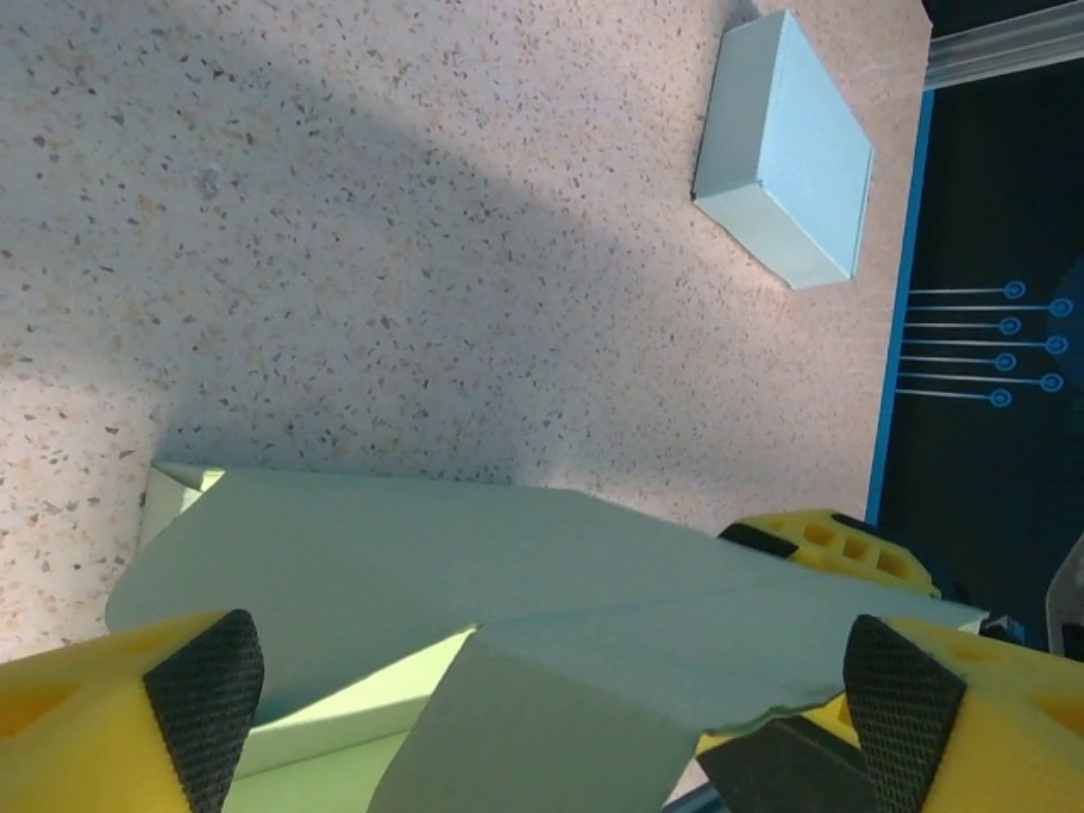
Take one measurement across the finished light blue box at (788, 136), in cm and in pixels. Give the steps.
Physical size: about 13.7 cm
Opposite edges: (768, 267), (805, 35)
Size in the image = sqrt((805 - 768)^2 + (267 - 35)^2) = 235 px
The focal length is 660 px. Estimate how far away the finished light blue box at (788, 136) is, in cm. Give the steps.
Depth = focal length * physical size / size in the image = 660 * 13.7 / 235 = 38.5 cm
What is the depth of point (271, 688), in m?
0.101
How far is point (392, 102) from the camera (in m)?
0.235
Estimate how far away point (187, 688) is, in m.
0.077
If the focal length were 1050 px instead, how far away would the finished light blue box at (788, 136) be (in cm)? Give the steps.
Depth = focal length * physical size / size in the image = 1050 * 13.7 / 235 = 61.2 cm
